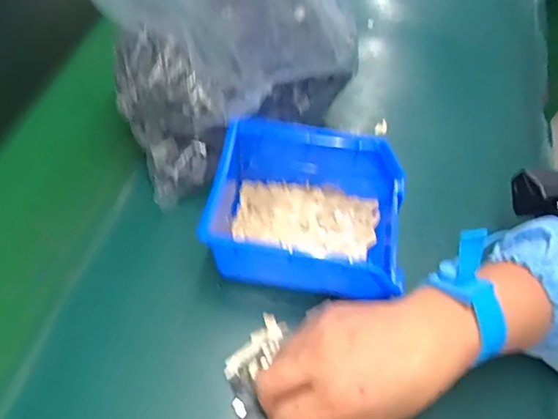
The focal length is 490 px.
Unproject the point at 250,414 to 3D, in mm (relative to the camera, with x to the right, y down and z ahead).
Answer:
(-18, 134, 320)

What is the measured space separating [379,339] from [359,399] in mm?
35

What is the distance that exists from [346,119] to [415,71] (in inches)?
3.99

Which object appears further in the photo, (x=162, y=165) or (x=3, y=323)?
(x=3, y=323)

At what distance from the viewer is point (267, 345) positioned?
13.39 inches

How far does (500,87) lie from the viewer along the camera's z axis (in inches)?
19.93

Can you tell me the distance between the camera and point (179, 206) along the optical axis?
410mm

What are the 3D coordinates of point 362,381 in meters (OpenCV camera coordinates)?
(0.045, 0.093, 0.265)

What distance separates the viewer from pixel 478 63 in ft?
1.772

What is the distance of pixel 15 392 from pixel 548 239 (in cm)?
38.7

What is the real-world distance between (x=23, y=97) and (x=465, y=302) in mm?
583

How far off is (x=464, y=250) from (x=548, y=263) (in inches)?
2.65

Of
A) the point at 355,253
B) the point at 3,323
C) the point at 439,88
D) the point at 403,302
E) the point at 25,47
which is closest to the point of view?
the point at 403,302

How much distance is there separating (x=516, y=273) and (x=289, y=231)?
0.162 m

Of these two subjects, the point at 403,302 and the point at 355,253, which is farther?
the point at 355,253

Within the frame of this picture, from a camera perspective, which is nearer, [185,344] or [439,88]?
[185,344]

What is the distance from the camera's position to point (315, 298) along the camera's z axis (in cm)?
36.8

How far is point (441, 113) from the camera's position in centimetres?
49.1

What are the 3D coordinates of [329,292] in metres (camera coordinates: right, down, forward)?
(0.038, 0.062, 0.365)

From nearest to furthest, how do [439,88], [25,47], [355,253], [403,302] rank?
[403,302]
[355,253]
[439,88]
[25,47]

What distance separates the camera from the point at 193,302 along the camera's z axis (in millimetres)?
393

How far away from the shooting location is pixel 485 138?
475 millimetres

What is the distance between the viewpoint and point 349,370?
0.267 metres
